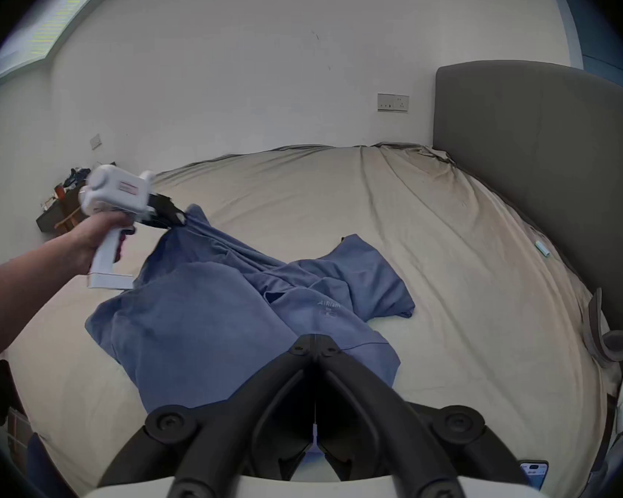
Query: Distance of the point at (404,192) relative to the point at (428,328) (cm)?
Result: approx. 43.2cm
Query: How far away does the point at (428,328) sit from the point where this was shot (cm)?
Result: approx. 24.6cm
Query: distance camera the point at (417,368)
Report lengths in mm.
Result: approx. 207mm
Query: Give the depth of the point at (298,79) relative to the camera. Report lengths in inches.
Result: approx. 33.9in
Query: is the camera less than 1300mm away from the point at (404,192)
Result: yes
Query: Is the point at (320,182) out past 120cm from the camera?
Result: no
